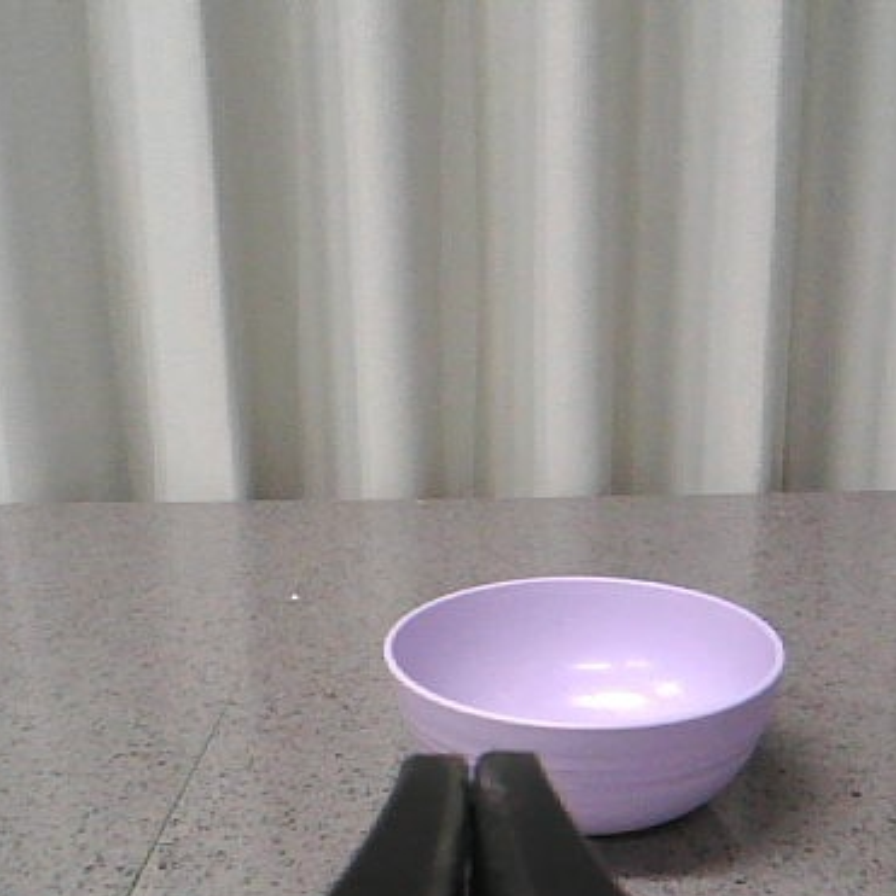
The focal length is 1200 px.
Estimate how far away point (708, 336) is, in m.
0.82
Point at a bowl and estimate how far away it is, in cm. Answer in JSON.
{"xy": [633, 682], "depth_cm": 45.2}
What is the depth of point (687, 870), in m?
0.38
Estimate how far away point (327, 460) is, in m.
0.85
